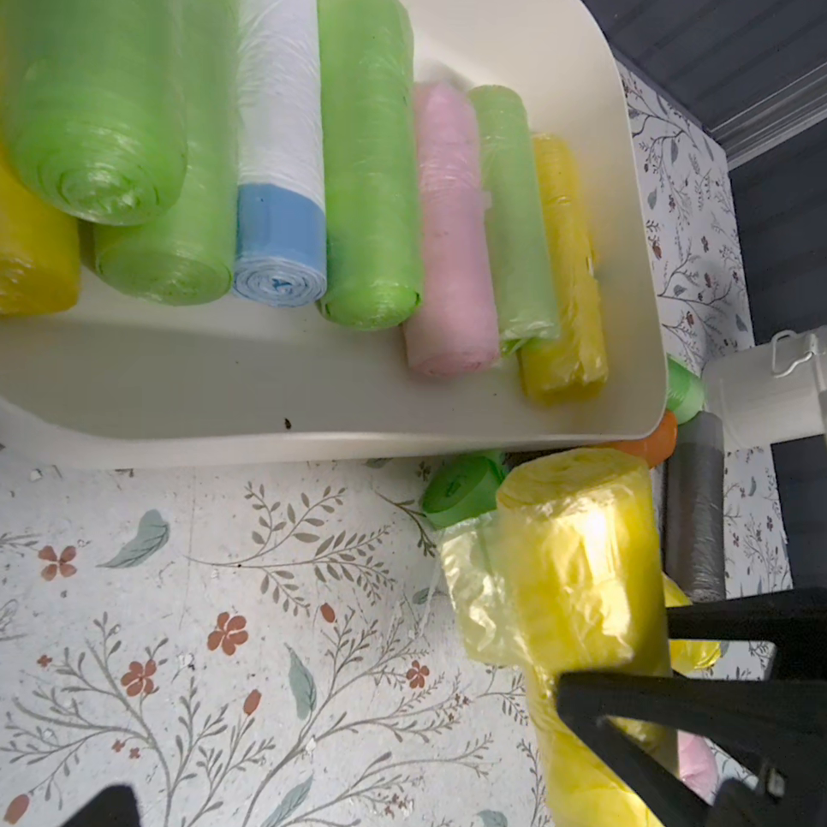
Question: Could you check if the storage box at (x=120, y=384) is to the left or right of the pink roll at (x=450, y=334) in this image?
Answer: Left.

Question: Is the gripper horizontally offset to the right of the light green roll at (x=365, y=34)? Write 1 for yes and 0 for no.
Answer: 1

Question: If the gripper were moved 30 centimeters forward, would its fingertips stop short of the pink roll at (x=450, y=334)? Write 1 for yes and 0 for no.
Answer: 0

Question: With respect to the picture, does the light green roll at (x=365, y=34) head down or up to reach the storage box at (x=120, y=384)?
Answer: Down.

